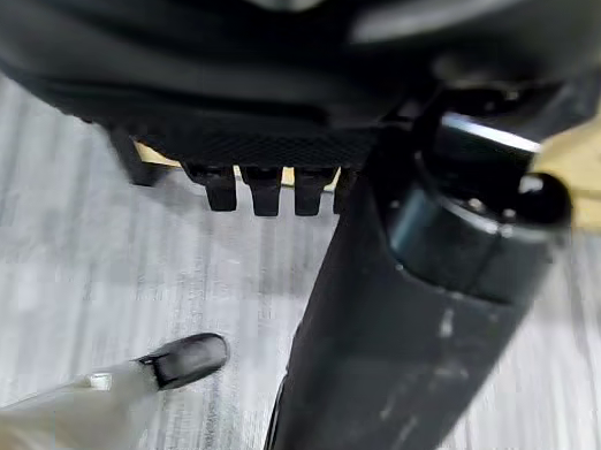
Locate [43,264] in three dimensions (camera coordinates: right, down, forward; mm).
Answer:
(-431, 66, 577)

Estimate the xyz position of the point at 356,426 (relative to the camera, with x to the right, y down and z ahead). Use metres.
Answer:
(0.011, 0.039, 0.065)

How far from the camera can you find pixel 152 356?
1.741 ft

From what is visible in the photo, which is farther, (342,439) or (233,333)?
(233,333)

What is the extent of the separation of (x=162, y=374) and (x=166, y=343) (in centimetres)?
7.4

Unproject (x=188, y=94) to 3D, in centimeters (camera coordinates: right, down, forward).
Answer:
(-1.7, -1.9, 5.4)

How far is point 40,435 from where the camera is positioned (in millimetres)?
155

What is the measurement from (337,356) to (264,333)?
0.580 m

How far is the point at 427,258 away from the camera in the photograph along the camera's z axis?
0.165 feet

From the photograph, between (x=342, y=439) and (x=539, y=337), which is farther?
(x=539, y=337)

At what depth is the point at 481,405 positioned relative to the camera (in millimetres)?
655

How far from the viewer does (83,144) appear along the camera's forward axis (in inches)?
25.91

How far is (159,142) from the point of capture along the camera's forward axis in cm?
7.4

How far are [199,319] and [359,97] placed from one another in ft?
1.972

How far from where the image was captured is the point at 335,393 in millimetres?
63

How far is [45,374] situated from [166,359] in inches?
7.76

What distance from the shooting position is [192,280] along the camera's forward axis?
61.5 centimetres

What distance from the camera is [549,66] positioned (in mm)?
49

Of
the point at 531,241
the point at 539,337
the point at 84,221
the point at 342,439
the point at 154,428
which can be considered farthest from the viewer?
the point at 539,337

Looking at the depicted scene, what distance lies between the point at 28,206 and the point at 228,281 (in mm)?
364

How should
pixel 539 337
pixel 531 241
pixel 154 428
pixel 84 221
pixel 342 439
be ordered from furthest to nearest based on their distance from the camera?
pixel 539 337 → pixel 84 221 → pixel 154 428 → pixel 342 439 → pixel 531 241

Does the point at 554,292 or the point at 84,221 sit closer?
the point at 84,221

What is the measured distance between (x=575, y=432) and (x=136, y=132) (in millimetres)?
951
